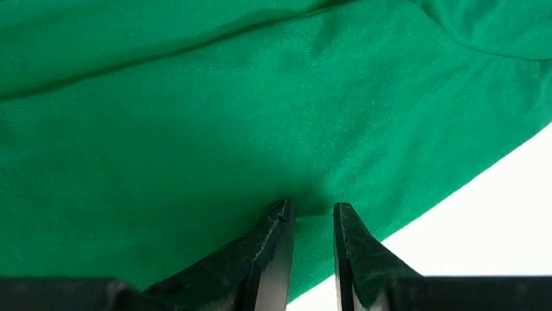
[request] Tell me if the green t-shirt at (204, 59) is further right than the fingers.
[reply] No.
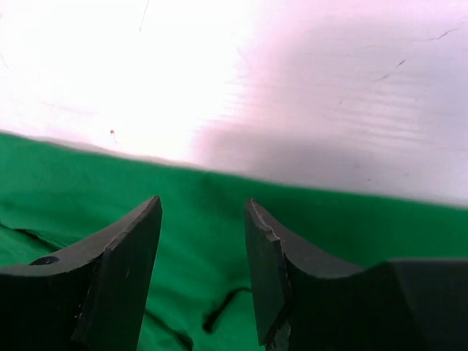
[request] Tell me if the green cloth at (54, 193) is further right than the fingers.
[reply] No.
